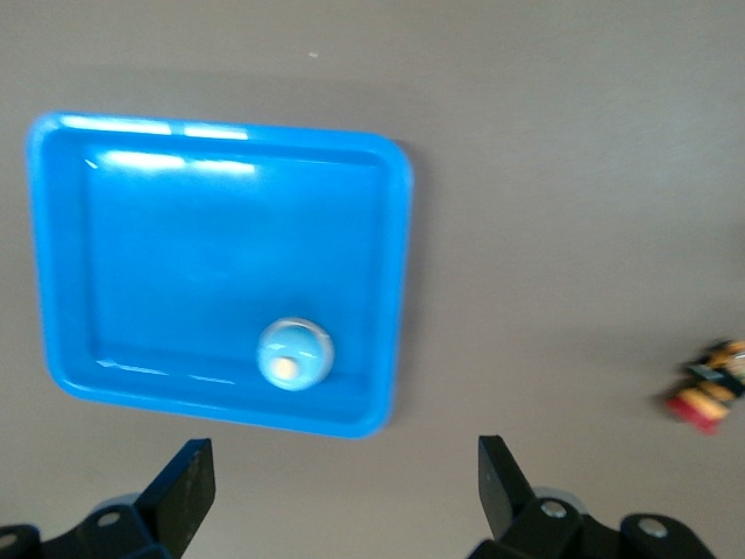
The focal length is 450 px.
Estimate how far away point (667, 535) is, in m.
0.092
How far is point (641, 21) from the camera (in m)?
0.333
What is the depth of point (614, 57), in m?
0.341
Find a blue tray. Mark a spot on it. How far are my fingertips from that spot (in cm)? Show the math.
Where the fingertips would meet: pixel (345, 445), depth ≈ 16.4 cm
Blue tray: pixel (187, 235), depth ≈ 41.2 cm
Ahead = object depth - fingertip depth = 41.2 - 16.4 = 24.8 cm
Right of the fingertips ≈ -16.1 cm
Down from the fingertips ≈ -10.2 cm
Total distance = sqrt(ahead^2 + right^2 + down^2) = sqrt(24.8^2 + (-16.1)^2 + (-10.2)^2) = 31.3 cm
